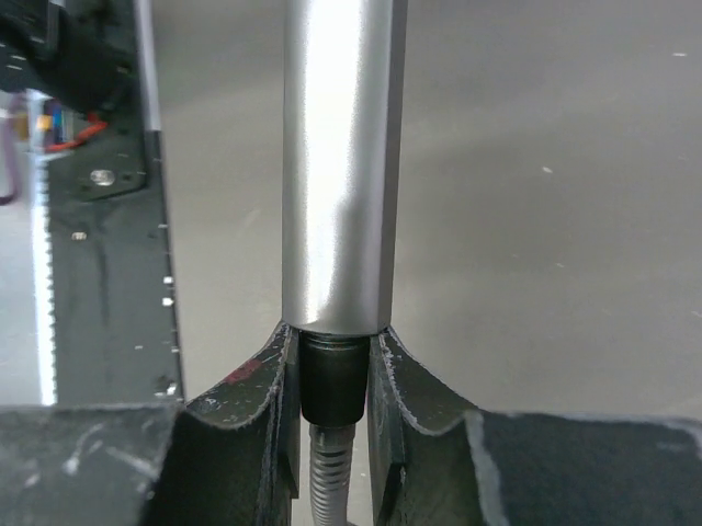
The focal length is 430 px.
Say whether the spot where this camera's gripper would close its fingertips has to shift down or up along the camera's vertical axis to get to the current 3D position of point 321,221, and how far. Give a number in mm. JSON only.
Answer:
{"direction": "up", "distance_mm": 32}

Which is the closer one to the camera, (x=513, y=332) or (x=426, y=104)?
(x=513, y=332)

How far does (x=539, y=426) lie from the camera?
1.33 inches

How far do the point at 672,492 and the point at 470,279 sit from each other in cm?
26.3

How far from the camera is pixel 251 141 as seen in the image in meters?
0.337

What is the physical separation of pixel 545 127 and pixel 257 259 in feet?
0.732

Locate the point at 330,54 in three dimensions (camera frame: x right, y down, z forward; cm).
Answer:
(-0.5, -5.3, 10.6)

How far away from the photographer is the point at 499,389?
27.7 cm

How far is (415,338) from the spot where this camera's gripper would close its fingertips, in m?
0.154

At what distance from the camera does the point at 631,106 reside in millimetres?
275

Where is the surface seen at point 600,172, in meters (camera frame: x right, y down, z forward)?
(0.161, -0.061, 0.275)

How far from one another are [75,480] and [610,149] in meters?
0.322

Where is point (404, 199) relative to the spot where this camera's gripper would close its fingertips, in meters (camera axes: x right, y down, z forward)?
(0.041, -0.067, 0.155)

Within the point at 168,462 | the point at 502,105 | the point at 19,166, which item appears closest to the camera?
the point at 168,462

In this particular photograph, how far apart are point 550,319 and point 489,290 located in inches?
1.62

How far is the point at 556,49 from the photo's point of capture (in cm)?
28.9

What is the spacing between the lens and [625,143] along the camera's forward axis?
10.76 inches

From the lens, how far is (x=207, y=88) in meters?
0.351

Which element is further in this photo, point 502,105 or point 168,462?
point 502,105

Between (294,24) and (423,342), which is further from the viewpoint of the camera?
(423,342)

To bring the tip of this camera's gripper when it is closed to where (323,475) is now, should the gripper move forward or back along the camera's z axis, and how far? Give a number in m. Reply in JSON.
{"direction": "back", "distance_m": 0.029}

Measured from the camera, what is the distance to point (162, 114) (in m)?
0.359

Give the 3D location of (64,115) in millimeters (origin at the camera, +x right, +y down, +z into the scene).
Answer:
(-251, -133, 372)

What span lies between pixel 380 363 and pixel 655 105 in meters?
0.283

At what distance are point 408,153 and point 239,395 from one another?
0.256m

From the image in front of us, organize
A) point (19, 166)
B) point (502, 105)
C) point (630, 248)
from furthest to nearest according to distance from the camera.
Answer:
point (19, 166) > point (502, 105) > point (630, 248)

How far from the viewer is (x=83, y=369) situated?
34.6 cm
